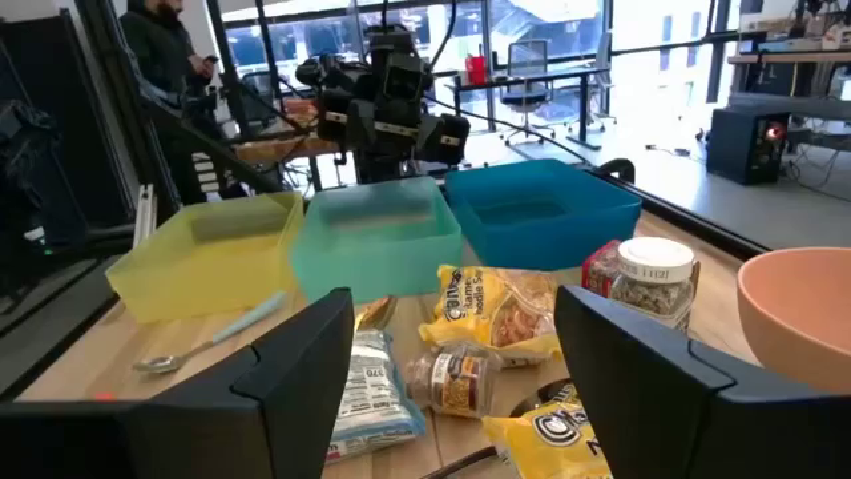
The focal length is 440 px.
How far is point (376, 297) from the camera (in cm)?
47.1
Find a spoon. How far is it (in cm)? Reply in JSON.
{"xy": [161, 365], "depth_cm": 39.7}
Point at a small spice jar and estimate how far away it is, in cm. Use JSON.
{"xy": [652, 286], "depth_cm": 26.8}
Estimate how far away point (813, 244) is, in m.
2.16
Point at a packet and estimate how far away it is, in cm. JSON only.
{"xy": [495, 306], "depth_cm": 35.7}
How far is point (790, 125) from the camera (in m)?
3.12
